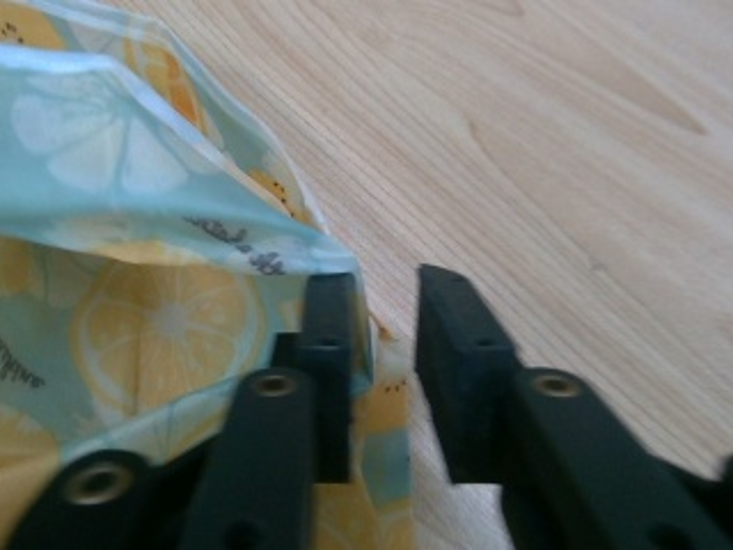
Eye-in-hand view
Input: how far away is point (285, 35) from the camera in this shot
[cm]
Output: approx. 16.8 cm
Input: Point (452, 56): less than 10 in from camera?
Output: yes
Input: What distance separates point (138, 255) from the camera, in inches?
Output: approx. 4.3 in
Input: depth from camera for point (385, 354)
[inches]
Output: approx. 4.4 in
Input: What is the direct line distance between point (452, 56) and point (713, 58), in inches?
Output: approx. 3.5 in
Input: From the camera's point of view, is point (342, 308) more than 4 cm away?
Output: yes
